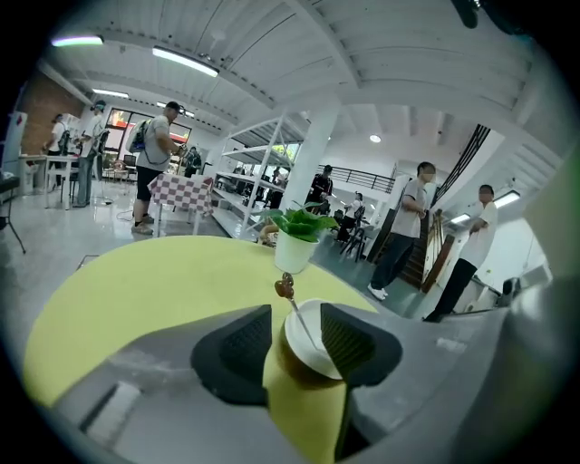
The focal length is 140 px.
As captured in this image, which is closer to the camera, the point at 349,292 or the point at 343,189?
the point at 349,292

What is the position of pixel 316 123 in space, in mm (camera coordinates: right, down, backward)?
(335, -1530, -1574)

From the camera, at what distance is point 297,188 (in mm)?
1743

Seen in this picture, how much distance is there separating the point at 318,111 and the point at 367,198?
16.303ft

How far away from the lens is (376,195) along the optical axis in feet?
17.235

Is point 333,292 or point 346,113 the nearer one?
point 333,292

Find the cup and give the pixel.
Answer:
(308,350)

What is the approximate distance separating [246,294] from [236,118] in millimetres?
5041

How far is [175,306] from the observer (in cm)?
14.2

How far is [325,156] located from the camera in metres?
6.526

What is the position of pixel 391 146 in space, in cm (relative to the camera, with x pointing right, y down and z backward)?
(435.1, -388.7, -464.9)

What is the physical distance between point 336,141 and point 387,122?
272.7 centimetres

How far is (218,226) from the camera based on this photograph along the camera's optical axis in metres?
2.477

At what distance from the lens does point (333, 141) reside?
20.256 ft

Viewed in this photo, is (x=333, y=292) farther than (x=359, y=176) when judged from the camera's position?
No

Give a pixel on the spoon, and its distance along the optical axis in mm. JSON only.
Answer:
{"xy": [287, 294], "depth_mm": 120}

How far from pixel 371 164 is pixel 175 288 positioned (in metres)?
7.151

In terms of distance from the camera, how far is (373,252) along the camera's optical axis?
8.970ft

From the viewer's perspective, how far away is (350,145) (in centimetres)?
572.6
